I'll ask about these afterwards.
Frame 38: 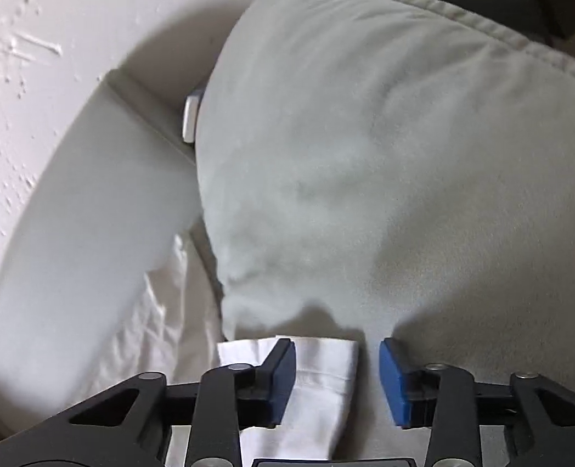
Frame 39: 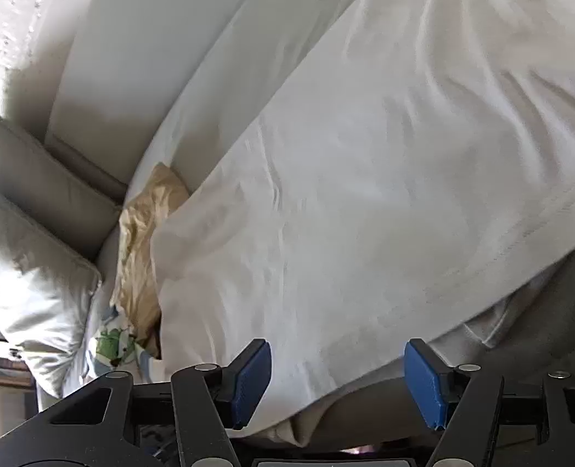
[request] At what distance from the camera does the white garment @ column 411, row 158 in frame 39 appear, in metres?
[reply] Somewhere near 0.189 metres.
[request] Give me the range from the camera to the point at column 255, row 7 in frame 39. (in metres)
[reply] Around 0.488 metres.
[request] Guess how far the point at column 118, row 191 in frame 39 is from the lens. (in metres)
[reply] 0.955 metres, roughly.
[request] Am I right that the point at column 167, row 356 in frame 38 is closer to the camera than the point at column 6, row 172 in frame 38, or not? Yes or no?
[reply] Yes
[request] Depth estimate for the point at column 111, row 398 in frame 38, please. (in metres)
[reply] Maybe 0.080 metres.
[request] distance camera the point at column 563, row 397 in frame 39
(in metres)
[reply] The camera is 0.066 metres from the point at column 563, row 397 in frame 39.
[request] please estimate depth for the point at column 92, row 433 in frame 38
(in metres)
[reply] Estimated at 0.064 metres.
